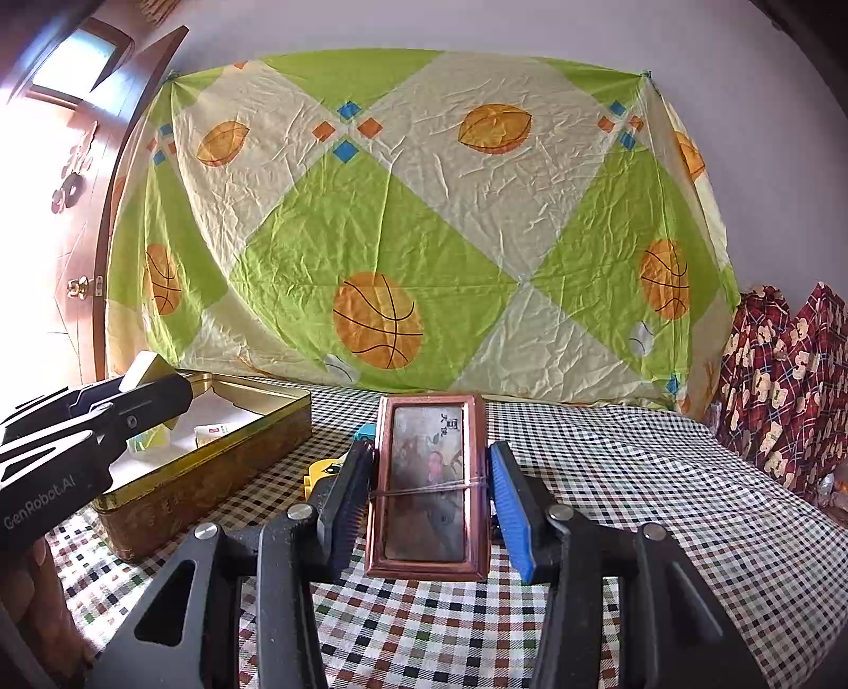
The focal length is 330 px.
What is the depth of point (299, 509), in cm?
7.6
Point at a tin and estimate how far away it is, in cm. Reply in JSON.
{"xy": [211, 477], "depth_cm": 19.8}
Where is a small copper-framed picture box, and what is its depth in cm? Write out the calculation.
Position in the image: (426, 485)
Endpoints: (376, 484), (487, 488)
Size in pixels = √((487 − 376)² + (488 − 484)²) = 111 px
Actual size ≈ 3.9 cm
Depth = focal length × actual size ÷ size in pixels = 330 × 3.9 ÷ 111 = 11.6 cm
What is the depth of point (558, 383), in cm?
53.6
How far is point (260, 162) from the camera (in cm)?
48.0
